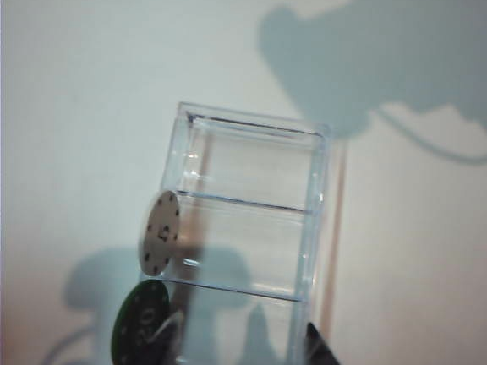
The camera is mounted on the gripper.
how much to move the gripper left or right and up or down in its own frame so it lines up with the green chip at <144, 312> The in-plane displacement from the gripper axis to the green chip at <144, 312> amounts to 4.7 cm to the left and 4.6 cm down.
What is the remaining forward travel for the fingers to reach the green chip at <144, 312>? The axial distance from the jaws to the green chip at <144, 312> is 5.0 cm.
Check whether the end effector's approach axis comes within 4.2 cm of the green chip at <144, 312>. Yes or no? No.
